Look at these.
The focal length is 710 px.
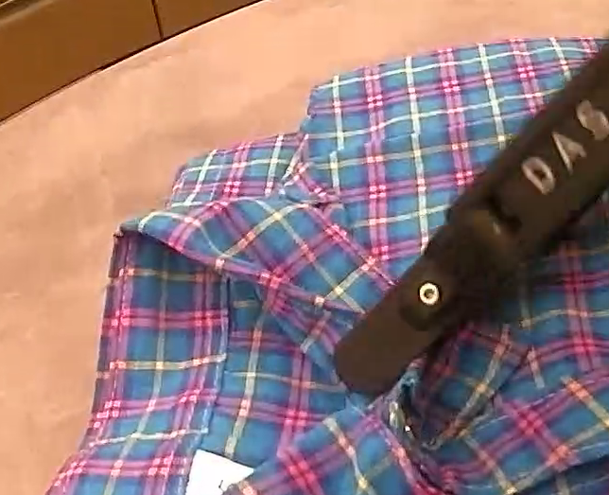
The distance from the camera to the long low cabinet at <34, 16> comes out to 134.7 centimetres.
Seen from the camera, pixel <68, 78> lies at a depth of 145.1 centimetres.
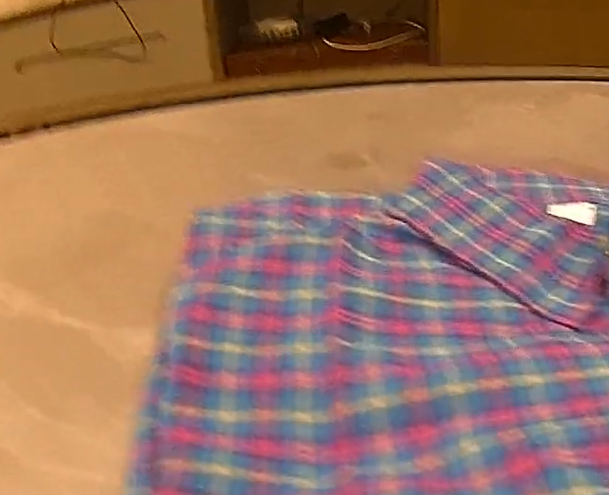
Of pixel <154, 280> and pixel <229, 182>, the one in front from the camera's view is pixel <154, 280>.
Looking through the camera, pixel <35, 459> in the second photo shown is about 28.5 centimetres away.
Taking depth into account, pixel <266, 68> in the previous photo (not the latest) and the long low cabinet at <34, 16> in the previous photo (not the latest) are 114.0 centimetres apart.
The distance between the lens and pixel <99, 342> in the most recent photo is 34.8 centimetres.
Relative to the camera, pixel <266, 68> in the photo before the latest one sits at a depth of 42.0 centimetres.
